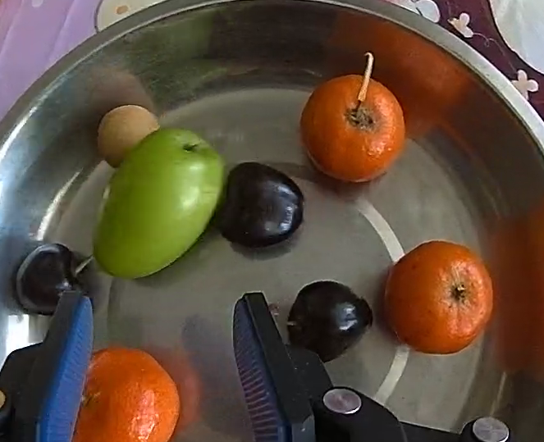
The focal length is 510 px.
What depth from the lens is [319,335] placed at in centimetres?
16.2

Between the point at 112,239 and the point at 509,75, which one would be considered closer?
the point at 112,239

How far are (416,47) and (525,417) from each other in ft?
0.453

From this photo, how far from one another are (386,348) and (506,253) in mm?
57

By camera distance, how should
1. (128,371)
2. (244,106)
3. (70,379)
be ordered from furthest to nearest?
(244,106)
(128,371)
(70,379)

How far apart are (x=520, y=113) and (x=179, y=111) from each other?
0.134 metres

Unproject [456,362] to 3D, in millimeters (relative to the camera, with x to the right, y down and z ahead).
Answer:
(70, 52, 174)

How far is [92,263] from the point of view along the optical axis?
192 millimetres

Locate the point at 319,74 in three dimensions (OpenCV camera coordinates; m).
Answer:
(0.020, -0.058, 0.196)

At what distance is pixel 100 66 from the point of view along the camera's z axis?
0.181 metres

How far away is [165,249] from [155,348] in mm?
44

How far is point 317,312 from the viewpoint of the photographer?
0.531ft

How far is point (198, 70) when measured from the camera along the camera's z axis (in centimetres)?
19.6

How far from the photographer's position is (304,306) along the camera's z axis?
6.48 inches

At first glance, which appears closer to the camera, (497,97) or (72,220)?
(497,97)

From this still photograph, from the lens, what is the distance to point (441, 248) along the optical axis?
0.529 feet

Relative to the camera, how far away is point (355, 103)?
0.165 metres

